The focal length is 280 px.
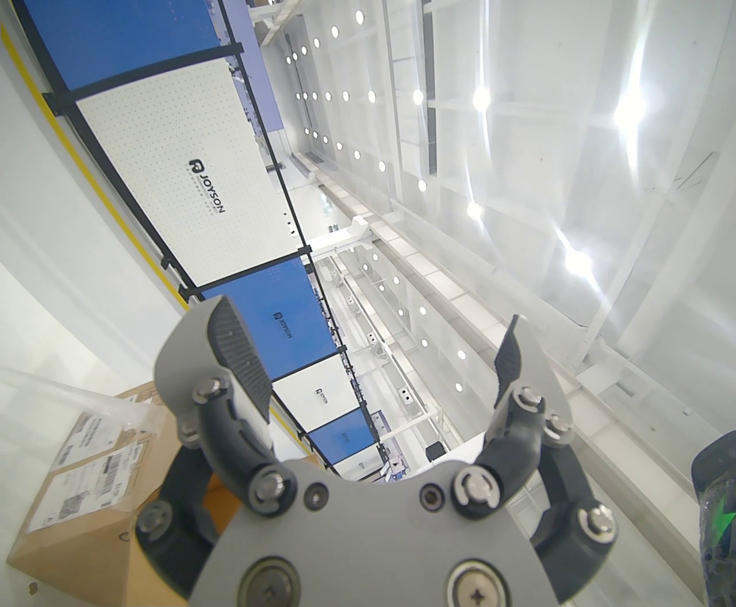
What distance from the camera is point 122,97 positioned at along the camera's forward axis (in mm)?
1563

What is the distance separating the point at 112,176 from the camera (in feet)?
5.805

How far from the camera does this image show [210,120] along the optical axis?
1.818 metres

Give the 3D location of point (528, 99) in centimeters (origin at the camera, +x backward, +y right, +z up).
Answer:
(-568.6, 332.5, 445.2)

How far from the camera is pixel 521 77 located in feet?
18.352

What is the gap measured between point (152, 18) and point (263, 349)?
9.220 feet

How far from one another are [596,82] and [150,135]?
6647mm

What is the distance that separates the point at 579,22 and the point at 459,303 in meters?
7.122

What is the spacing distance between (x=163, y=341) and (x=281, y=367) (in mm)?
1694

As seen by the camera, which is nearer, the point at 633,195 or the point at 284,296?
the point at 284,296

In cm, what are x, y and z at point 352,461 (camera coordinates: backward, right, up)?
(-601.2, -48.9, -349.1)

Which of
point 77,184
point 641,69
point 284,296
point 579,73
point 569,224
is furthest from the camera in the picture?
point 569,224

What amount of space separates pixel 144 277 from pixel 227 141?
3.770 feet

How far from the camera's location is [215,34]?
5.167 feet

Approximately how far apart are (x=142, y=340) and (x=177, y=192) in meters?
1.116

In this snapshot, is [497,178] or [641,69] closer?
[641,69]

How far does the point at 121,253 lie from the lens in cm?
172.2

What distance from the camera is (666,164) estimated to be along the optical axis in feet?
13.152

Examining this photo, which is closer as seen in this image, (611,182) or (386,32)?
(611,182)

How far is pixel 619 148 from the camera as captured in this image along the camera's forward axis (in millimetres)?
4605

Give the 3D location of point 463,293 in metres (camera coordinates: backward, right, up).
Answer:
(-9.603, 3.085, 0.370)

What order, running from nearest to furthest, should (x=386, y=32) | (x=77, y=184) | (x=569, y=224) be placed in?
(x=77, y=184), (x=569, y=224), (x=386, y=32)

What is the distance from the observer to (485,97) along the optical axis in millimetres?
6548
